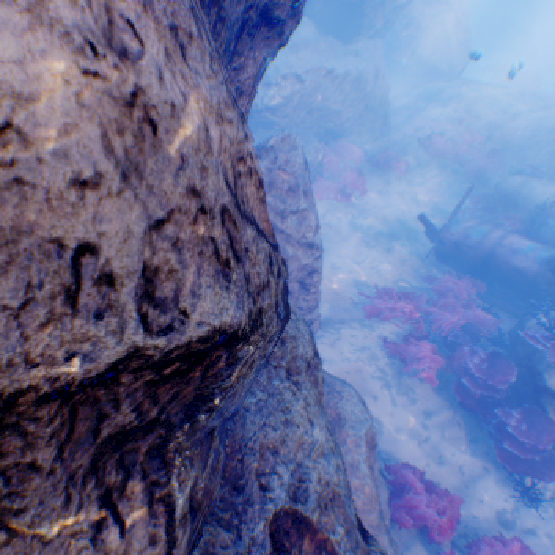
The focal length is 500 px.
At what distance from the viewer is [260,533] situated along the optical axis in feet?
10.3

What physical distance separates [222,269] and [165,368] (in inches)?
21.4

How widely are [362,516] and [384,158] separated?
1594cm

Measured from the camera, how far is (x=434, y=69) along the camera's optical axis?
27464 millimetres

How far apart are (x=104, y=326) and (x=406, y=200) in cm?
1786

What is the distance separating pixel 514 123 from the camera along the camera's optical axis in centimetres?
2152

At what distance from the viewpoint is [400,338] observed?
12360mm

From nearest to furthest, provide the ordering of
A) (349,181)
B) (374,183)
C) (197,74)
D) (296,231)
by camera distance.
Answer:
(197,74)
(296,231)
(349,181)
(374,183)

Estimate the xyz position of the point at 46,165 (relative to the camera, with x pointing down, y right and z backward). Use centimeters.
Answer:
(-41, -87, -189)

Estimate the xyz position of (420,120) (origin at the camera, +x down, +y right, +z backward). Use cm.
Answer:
(-659, 607, -2293)

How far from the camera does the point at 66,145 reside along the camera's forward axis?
6.34ft

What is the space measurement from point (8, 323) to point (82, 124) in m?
0.81

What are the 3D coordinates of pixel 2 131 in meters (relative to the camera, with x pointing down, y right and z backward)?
(-0.51, -0.98, -1.80)

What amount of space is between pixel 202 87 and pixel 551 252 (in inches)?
504

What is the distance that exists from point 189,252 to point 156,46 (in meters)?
0.89

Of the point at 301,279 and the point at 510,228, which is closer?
the point at 301,279

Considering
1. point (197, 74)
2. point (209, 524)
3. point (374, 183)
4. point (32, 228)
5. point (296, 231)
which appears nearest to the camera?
point (32, 228)

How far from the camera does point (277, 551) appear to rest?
3145 mm

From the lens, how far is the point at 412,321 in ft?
42.8

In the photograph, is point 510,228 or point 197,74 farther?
point 510,228

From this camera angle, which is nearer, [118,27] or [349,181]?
[118,27]

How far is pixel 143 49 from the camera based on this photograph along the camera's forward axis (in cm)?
219

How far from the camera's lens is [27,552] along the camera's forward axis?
208 cm
